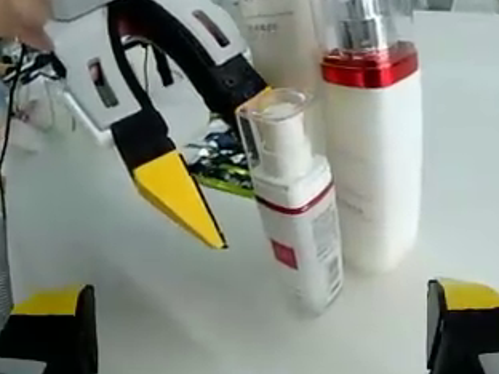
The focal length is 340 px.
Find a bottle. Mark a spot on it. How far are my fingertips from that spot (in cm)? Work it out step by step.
Where the fingertips would meet: pixel (289, 276), depth ≈ 12.8 cm
Bottle: pixel (291, 178), depth ≈ 13.1 cm
Forward = object depth - fingertip depth = 13.1 - 12.8 = 0.3 cm
Right of the fingertips ≈ 0.1 cm
Down from the fingertips ≈ -4.0 cm
Distance = √(forward² + right² + down²) = √(0.3² + 0.1² + (-4.0)²) = 4.0 cm
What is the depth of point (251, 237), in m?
0.243
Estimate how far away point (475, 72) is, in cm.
42.5
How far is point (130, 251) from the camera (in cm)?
25.3
